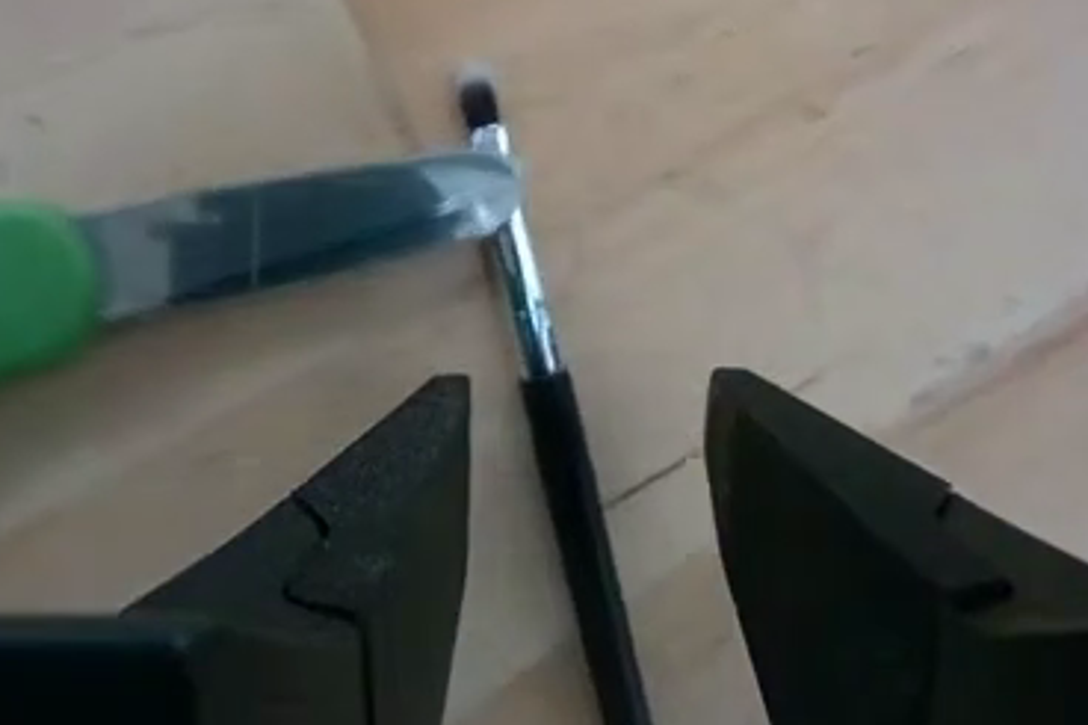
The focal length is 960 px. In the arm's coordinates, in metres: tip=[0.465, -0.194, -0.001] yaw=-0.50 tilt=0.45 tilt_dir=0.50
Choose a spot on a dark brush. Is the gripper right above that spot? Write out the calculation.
Dark brush: at (542, 368)
Spot straight below the gripper: (570, 400)
Error right in the image ≈ -0.005 m
Error up in the image ≈ 0.004 m
Image right, in the arm's axes = (cos(yaw), sin(yaw)) = (cos(-0.50), sin(-0.50)) = (0.878, -0.479)
Image up, in the arm's axes = (-sin(yaw), cos(yaw)) = (0.479, 0.878)
Move = error right × image right + error up × image up = -0.005 × (0.878, -0.479) + 0.004 × (0.479, 0.878) = (-0.002, 0.006) m
New position = tip + move = (0.465, -0.194) + (-0.002, 0.006) = (0.463, -0.188) m
Distance to move = √((-0.002)² + 0.006²) = 0.006 m
Lined up (within 0.02 m)? 0.006 < 0.02, so yes
